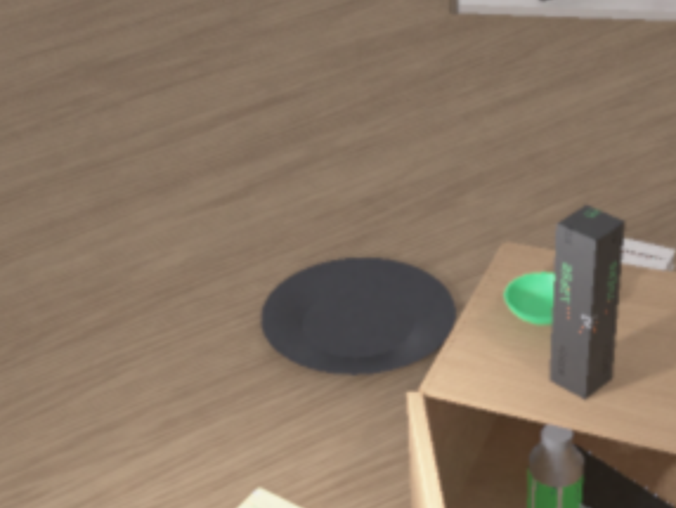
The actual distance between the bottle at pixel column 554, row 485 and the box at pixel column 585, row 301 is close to twenty-seven centimetres.
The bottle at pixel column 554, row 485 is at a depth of one hundred forty-four centimetres.
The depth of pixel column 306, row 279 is one hundred eighty-eight centimetres.
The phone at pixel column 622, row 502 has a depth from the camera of one hundred fifty-one centimetres.
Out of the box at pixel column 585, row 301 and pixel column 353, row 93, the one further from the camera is pixel column 353, row 93.
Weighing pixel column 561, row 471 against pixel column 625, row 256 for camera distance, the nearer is pixel column 561, row 471.
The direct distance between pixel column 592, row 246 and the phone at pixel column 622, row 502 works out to forty-one centimetres.
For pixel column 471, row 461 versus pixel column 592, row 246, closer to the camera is pixel column 592, row 246.
